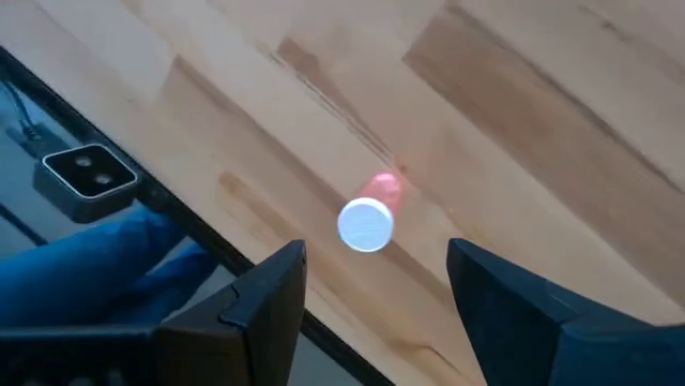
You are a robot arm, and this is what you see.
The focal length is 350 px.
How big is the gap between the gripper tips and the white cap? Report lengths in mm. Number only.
46
